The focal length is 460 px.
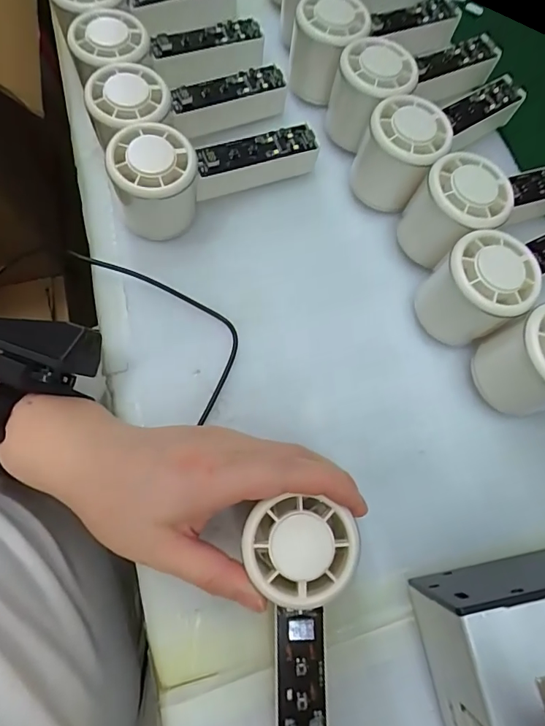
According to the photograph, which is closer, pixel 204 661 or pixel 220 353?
pixel 204 661

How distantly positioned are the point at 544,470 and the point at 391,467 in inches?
3.91

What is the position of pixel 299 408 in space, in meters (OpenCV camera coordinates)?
(0.018, 0.030, 0.302)

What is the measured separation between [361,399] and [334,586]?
0.12 m

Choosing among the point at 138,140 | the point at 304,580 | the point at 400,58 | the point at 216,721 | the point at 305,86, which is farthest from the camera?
the point at 305,86

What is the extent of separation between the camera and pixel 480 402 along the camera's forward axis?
30.8 centimetres

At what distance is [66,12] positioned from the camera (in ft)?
1.13

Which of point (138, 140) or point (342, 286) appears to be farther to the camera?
point (342, 286)

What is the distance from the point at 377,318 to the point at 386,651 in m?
0.21

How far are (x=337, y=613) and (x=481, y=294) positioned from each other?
0.20 metres

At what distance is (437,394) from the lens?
12.08 inches

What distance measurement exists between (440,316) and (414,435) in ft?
0.27

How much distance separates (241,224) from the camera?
0.35m

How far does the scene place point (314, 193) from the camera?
1.144ft

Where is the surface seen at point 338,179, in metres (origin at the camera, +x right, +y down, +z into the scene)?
(0.051, -0.140, 0.350)

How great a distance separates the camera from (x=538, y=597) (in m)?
0.20

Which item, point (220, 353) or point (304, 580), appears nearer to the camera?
point (304, 580)

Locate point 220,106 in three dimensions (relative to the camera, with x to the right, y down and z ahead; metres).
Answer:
(-0.039, -0.193, 0.343)

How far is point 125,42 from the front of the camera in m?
0.32

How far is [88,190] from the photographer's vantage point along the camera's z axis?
1.175 feet

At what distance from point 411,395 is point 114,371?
20.2 cm

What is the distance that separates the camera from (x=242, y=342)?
0.32 m

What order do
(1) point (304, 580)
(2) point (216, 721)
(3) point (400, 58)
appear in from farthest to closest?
1. (3) point (400, 58)
2. (2) point (216, 721)
3. (1) point (304, 580)
